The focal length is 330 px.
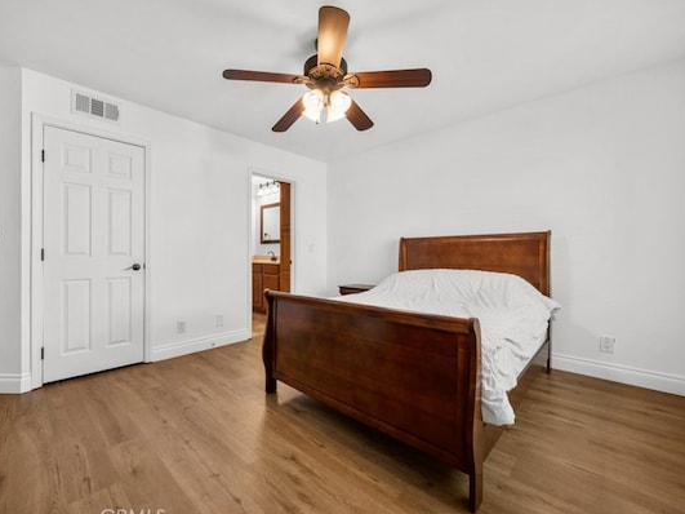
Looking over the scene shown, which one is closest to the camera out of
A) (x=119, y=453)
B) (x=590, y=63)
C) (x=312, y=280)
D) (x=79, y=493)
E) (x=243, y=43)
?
(x=79, y=493)

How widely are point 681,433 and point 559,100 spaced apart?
2.55m

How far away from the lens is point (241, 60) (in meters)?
2.28

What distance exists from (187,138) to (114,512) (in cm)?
303

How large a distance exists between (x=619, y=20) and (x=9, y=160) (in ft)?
13.6

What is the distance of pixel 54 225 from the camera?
2.44 meters

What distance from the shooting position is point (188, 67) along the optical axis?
2357mm

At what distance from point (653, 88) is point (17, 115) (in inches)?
187

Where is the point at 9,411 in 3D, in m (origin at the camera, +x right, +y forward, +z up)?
(-2.17, 2.00, -1.00)

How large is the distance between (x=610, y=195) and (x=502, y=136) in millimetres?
1025

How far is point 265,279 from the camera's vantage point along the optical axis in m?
5.40

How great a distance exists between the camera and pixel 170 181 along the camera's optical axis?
3.12 meters

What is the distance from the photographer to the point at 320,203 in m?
4.79

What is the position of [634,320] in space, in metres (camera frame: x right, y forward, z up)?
(2.23, 2.78, -0.49)

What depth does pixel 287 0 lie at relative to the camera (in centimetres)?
176

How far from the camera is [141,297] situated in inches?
115

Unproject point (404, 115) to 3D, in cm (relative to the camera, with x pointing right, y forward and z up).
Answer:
(59, 333, 139)

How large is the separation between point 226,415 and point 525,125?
3.46 meters

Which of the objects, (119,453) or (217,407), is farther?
(217,407)

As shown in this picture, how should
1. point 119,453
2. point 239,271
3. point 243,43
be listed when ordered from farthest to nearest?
point 239,271
point 243,43
point 119,453

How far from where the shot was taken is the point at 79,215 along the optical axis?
8.40 feet

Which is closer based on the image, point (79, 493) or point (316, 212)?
point (79, 493)

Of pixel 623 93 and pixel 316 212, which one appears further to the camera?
pixel 316 212
